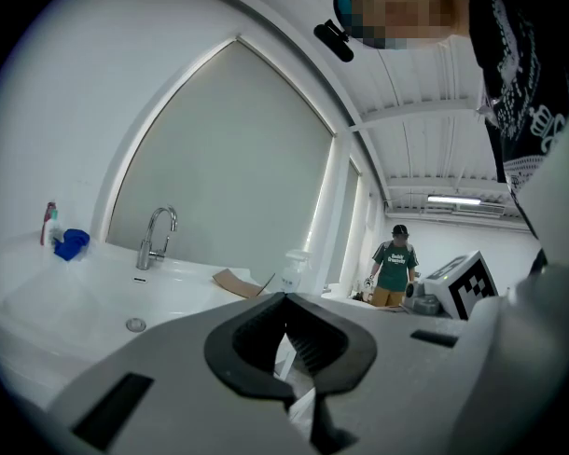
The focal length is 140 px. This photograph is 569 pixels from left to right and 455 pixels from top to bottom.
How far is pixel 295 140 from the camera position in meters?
1.19

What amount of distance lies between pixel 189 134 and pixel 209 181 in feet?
0.99

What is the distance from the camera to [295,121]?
1165mm

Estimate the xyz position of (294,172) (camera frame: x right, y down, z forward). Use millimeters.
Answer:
(90, -501, 1231)

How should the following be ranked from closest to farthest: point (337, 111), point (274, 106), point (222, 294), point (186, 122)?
point (222, 294)
point (186, 122)
point (274, 106)
point (337, 111)

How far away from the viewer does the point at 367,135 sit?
5.345ft

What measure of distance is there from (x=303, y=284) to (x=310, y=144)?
1491 mm

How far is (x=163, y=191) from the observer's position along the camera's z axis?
0.58 meters

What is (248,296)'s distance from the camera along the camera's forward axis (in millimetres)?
528

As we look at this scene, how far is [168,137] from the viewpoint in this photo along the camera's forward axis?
543 mm

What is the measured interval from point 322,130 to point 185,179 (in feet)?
5.29

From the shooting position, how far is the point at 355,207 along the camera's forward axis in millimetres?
2334

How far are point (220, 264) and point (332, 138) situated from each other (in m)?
1.98

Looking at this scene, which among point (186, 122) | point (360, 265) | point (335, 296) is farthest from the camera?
point (360, 265)

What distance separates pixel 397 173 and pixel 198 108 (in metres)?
3.51

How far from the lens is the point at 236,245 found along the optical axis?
925 millimetres

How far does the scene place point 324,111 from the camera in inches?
54.28

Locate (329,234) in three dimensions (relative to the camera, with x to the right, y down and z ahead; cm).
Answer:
(47.7, 7.5, 143.9)

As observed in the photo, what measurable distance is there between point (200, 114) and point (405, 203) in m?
4.64

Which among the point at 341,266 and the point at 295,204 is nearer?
the point at 295,204

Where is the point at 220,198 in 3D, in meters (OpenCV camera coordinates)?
(-0.395, -0.181, 0.813)

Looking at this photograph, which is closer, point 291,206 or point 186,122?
point 186,122

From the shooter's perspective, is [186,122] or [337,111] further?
[337,111]
